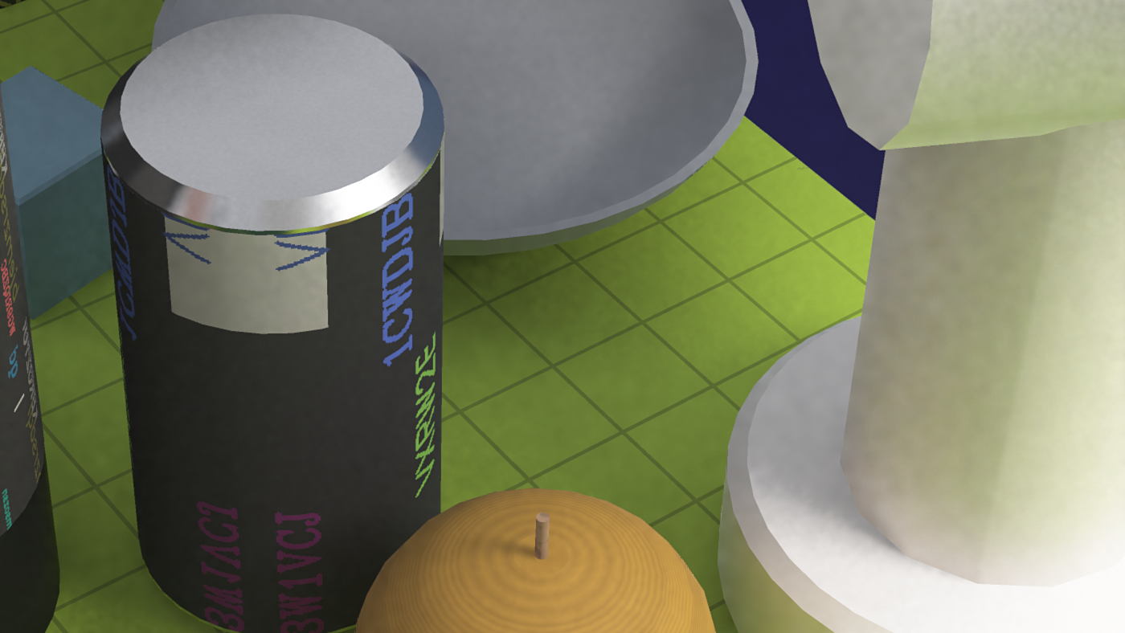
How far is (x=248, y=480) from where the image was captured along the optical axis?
56.2 centimetres

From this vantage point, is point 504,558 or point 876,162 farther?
point 876,162

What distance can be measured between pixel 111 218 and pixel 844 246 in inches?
8.81

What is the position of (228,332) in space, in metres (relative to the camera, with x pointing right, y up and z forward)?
(-0.064, -0.003, 0.536)

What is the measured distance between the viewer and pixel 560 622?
0.520m

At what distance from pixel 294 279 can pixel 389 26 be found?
238 millimetres

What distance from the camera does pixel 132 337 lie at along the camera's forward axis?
55.6 cm

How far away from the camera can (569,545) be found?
0.532 m

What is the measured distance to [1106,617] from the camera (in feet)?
1.858

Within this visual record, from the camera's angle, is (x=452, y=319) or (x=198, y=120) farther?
(x=452, y=319)

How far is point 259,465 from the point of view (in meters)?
0.559

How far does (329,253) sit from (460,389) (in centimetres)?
13.9

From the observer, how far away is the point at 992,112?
1.554 ft

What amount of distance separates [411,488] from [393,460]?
1.4 cm

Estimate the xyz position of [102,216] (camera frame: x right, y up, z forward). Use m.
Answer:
(-0.110, 0.024, 0.672)

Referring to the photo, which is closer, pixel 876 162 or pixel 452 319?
pixel 452 319

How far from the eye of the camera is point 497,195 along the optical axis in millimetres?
705
